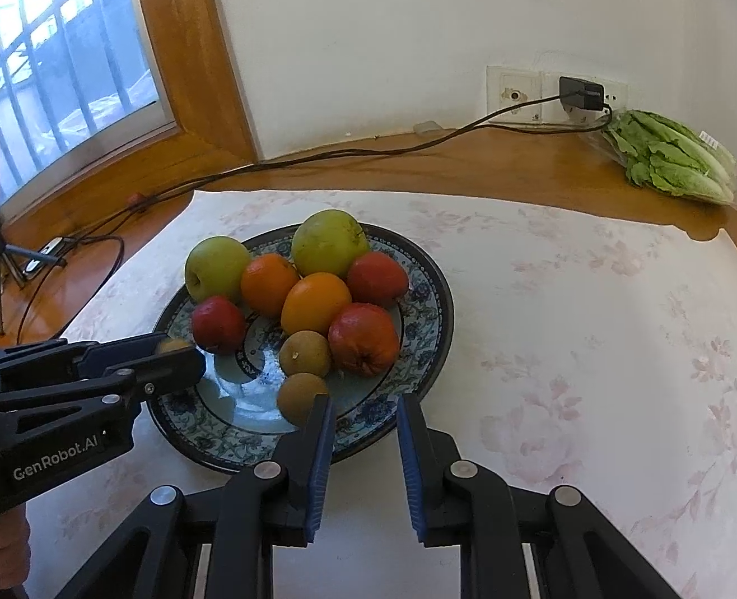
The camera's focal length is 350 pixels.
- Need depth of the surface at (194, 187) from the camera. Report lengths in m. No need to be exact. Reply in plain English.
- The estimated depth of the surface at (194, 187) from the camera is 0.42 metres.
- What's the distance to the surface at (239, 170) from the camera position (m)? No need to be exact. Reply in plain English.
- The distance between the lens and the surface at (239, 170) is 0.43 metres.
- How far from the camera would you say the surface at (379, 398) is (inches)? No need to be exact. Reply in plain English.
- The z-distance from the camera to the surface at (379, 398) is 6 inches.
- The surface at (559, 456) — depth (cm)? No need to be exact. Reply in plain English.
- The surface at (559, 456) appears at a camera distance of 12 centimetres.
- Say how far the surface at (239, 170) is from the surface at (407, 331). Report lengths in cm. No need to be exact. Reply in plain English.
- The surface at (239, 170) and the surface at (407, 331) are 37 centimetres apart.
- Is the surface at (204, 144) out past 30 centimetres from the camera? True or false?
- True.
